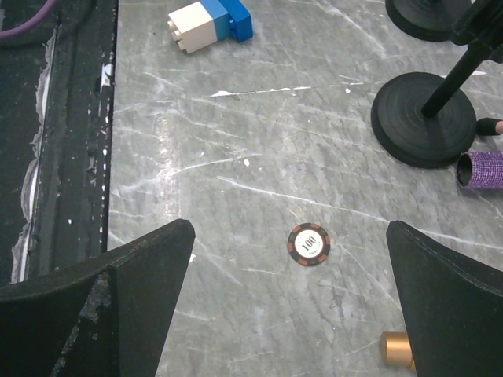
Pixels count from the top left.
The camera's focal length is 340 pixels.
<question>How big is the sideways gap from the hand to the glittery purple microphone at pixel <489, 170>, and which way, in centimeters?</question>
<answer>right: 18.8</answer>
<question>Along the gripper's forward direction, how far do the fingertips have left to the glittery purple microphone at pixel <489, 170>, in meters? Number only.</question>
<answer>0.142</answer>
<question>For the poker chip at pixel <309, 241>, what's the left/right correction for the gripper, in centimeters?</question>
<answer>right: 1.4</answer>
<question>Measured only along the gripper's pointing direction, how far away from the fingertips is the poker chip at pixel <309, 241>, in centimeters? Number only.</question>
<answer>8.6</answer>
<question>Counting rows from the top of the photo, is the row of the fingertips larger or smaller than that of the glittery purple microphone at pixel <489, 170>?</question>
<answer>larger</answer>
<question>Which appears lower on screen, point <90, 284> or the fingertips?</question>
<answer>point <90, 284></answer>
